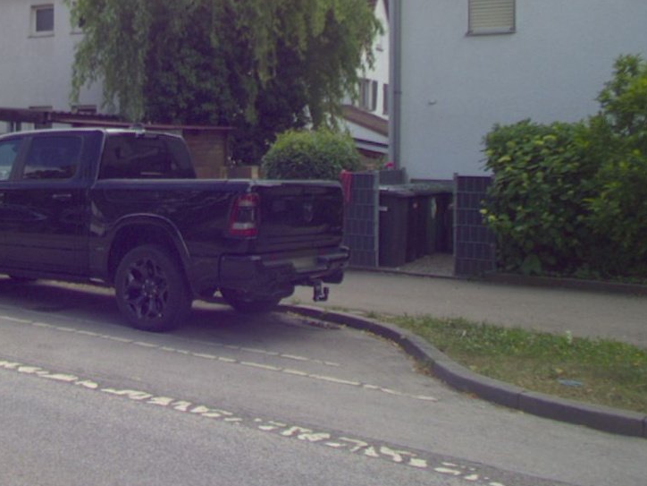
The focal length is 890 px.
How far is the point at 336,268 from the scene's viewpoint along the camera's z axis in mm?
9075

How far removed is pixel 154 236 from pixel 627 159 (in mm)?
5463

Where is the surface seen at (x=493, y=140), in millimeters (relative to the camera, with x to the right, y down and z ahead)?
(2121, -1301, 12277)

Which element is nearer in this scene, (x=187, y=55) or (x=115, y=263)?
(x=115, y=263)

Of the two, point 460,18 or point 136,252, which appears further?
point 460,18

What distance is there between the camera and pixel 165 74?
1742 cm

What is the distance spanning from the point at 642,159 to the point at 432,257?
4054 millimetres

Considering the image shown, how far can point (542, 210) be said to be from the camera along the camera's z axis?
1132 cm

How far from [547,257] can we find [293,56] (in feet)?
32.2

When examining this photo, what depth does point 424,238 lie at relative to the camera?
13886mm

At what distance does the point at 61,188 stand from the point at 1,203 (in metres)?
1.12

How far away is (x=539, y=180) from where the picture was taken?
1153 cm

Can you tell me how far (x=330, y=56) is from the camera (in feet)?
68.7

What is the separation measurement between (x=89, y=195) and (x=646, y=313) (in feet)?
18.2

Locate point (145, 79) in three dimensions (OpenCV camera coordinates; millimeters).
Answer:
(-3301, -2957, 16372)

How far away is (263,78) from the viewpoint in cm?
1777

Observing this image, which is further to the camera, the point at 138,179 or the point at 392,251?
the point at 392,251

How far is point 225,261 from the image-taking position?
313 inches

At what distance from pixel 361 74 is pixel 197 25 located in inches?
153

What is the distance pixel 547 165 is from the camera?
11.6 metres

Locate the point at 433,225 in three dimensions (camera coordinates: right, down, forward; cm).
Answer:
(159, -29, 1432)

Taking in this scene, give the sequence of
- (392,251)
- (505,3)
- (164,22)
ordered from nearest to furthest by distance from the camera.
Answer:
(392,251)
(505,3)
(164,22)

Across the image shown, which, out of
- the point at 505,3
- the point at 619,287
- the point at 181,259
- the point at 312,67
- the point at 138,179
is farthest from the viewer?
the point at 312,67
